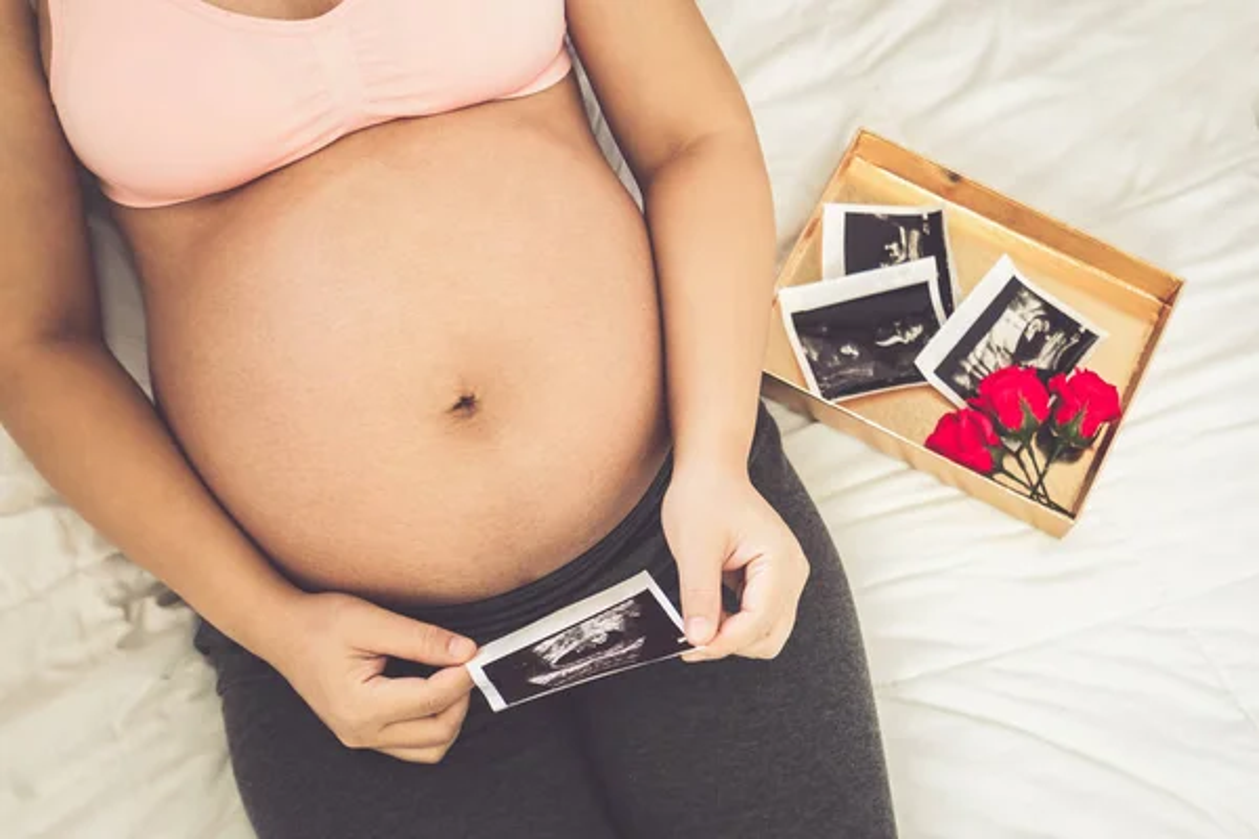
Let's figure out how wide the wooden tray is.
0.24 meters

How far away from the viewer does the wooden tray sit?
1.21 meters

